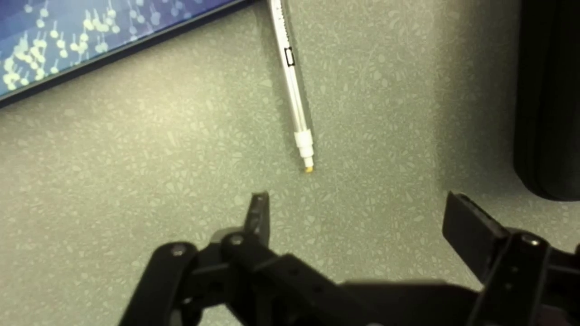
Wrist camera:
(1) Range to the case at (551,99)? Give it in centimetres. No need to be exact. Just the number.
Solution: 18
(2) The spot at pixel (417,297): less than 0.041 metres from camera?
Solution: No.
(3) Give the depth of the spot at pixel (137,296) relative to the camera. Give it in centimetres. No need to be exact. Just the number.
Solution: 9
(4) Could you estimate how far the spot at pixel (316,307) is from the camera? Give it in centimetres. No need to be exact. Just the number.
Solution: 8
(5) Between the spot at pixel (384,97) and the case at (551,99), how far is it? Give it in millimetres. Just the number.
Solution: 89
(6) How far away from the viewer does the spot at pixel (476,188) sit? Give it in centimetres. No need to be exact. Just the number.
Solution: 24
